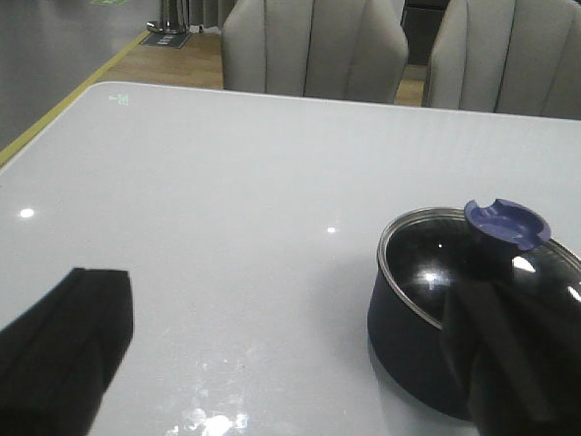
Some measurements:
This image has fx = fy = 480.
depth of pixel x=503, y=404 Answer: Close to 79 millimeters.
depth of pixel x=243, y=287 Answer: Close to 471 millimeters.
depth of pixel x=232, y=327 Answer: Close to 430 millimeters.
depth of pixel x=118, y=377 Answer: Close to 381 millimeters.
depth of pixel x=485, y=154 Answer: Close to 759 millimeters.
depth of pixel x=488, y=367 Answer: Close to 84 millimeters.
